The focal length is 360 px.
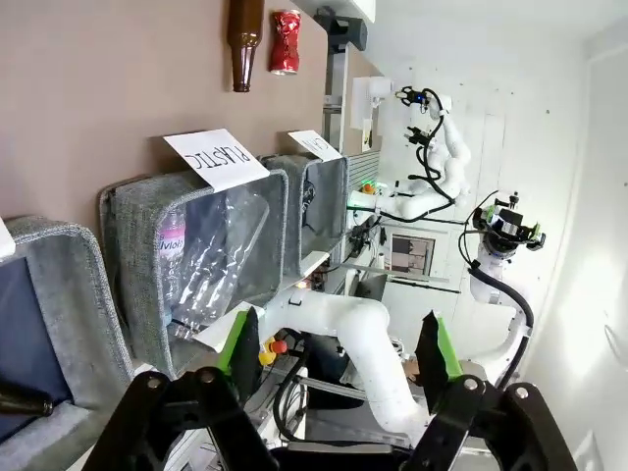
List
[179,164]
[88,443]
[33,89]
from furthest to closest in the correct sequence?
[179,164]
[88,443]
[33,89]

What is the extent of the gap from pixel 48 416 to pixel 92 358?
91 mm

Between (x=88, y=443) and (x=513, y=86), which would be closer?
(x=88, y=443)

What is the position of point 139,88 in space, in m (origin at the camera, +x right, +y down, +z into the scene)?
(-0.203, -0.177, 0.353)

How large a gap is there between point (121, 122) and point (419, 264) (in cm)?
266.9

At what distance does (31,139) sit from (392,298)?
3.537 meters

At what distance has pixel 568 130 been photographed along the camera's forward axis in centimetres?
255.0

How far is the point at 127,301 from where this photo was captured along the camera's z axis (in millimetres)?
346

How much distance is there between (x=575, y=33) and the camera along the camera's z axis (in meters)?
2.205

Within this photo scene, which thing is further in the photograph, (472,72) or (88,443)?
(472,72)

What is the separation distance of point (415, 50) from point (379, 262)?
1.952 m

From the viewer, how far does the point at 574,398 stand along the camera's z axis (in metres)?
2.153

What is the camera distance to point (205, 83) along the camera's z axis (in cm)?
46.3

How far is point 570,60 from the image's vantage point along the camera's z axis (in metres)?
2.322

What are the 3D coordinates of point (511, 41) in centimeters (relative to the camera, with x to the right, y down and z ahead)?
(176.7, -178.2, 248.6)

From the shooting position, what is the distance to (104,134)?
32.2 cm

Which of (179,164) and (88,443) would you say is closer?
(88,443)

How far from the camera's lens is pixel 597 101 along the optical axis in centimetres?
224.5

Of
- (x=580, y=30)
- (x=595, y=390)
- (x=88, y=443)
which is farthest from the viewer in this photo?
(x=580, y=30)

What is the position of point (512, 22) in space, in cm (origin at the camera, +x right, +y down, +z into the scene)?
(178.3, -196.5, 241.0)

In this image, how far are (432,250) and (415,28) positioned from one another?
2007mm

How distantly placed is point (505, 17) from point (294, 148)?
300.5 centimetres

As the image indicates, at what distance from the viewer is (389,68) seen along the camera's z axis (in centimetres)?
297.2
